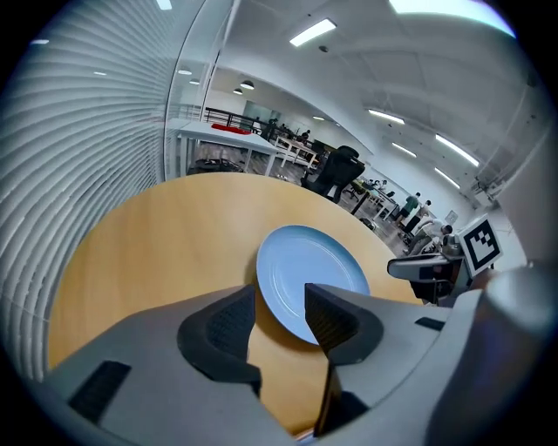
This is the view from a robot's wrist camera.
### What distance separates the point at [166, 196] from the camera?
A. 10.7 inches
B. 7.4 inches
A

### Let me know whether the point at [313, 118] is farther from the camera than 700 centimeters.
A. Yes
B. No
B

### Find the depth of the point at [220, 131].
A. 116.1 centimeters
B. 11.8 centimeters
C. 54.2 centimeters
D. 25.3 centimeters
A

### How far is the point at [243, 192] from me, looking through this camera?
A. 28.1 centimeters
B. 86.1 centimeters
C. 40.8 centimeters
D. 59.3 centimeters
C

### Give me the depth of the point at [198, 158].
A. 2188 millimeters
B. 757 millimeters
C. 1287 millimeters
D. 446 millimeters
A

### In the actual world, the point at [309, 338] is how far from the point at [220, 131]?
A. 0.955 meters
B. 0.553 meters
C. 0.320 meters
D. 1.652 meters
D

